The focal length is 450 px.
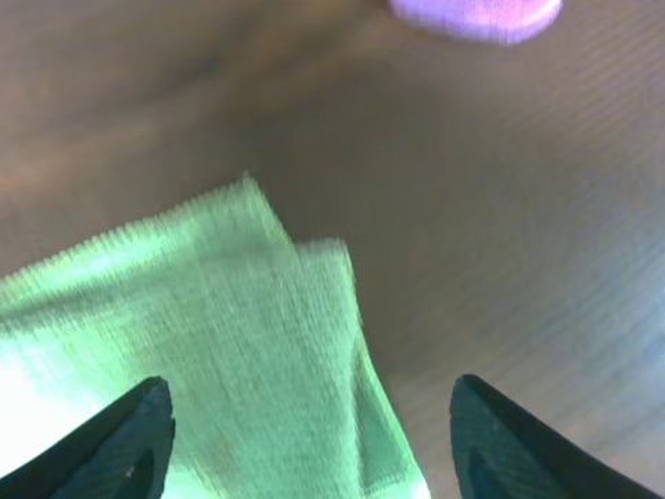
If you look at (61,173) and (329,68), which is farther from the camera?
(329,68)

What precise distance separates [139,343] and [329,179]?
0.08m

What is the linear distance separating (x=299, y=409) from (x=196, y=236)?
6.6 centimetres

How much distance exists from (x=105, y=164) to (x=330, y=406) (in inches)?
4.34

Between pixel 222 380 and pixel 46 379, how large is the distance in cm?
5.4

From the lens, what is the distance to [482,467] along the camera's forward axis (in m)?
0.08

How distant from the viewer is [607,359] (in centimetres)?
16.2

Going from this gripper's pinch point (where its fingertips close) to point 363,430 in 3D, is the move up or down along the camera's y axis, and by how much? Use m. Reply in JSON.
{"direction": "down", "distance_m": 0.023}

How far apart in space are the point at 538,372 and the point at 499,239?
0.05 m

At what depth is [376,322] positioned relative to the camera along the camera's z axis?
0.15 m

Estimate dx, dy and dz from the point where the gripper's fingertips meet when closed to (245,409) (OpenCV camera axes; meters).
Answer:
(-0.021, 0.016, 0.046)

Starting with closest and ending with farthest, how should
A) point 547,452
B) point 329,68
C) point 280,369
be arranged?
point 547,452
point 280,369
point 329,68

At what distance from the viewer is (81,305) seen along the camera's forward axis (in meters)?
0.14

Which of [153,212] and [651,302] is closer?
[153,212]

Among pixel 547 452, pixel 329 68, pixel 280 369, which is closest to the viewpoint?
pixel 547 452

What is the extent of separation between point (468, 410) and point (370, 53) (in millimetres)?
136

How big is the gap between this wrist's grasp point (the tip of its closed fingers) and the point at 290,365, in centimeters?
5.1

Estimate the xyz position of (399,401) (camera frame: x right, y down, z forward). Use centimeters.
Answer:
(2.2, 5.0, 14.8)

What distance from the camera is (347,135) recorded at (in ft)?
0.54

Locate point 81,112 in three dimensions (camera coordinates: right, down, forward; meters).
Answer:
(-0.087, -0.047, 0.150)

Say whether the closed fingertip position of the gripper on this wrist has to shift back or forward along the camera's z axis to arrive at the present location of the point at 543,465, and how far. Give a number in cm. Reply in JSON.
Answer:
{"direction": "back", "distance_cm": 3.2}

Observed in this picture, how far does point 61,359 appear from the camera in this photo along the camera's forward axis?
0.440 feet

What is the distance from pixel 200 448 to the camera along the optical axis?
13.6 cm

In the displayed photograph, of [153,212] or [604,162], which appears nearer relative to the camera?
[153,212]

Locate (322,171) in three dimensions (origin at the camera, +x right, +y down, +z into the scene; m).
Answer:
(-0.004, -0.028, 0.159)

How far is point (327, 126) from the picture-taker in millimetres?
163

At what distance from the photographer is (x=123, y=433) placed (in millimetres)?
74
